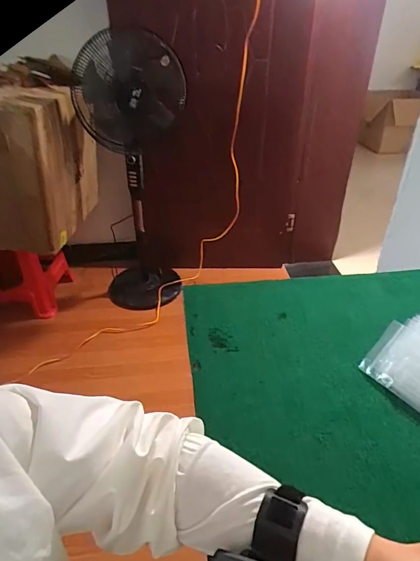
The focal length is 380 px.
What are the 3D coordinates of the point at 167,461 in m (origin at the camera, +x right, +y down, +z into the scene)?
(-0.037, 0.158, 0.333)

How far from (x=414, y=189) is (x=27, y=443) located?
1.102 m

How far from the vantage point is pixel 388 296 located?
2.094 ft

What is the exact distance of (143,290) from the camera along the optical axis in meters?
1.839

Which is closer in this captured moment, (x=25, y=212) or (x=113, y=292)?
(x=25, y=212)

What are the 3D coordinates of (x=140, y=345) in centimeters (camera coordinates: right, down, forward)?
(-28.9, 27.1, 157.6)

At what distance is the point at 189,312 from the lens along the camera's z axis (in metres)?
0.604

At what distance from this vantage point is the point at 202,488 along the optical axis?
1.072 feet

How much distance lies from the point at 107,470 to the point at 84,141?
1.345 m

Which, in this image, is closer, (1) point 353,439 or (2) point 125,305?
(1) point 353,439

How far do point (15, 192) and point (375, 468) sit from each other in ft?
4.506

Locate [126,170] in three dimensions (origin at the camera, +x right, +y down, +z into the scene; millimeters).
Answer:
(-324, -428, 1479)

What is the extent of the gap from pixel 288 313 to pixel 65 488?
1.333 ft

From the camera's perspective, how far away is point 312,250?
6.496ft

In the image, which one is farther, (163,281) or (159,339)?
(163,281)

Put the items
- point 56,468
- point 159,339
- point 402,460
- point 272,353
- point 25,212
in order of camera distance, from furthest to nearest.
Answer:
point 159,339 → point 25,212 → point 272,353 → point 402,460 → point 56,468

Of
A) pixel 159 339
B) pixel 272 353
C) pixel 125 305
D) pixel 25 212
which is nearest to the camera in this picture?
pixel 272 353

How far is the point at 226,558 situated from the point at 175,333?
1345 mm

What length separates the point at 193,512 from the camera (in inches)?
12.59

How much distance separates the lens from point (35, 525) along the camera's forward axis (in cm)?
25.1

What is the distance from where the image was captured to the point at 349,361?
524 mm

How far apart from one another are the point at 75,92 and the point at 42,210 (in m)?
0.414

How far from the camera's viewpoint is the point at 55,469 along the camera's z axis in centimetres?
28.6
